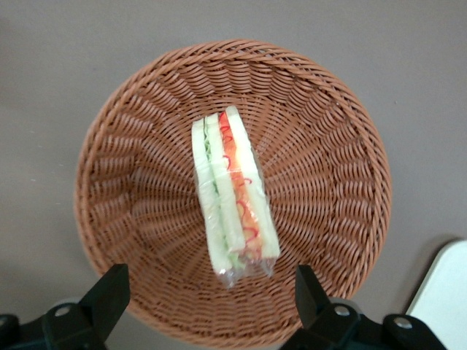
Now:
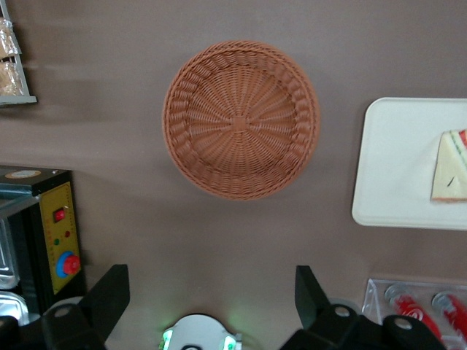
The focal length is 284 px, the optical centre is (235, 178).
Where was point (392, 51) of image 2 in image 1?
out of view
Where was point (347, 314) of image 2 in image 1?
on the gripper
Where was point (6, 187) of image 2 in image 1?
out of view
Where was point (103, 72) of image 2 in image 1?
[7, 5]
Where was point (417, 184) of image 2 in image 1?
out of view
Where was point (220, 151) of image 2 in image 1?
[179, 232]
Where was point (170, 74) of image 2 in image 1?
[139, 65]
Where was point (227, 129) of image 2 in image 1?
hidden
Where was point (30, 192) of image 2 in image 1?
out of view
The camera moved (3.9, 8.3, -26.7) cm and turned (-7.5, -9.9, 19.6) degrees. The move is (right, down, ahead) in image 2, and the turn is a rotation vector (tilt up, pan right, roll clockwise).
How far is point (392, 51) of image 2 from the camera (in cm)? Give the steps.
Same point in image 1: out of view, so can't triangulate
Depth by eye ≈ 51.8 cm
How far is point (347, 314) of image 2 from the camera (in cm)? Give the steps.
Same point in image 1: it moves with the camera, so can't triangulate
Depth by eye ≈ 10.1 cm
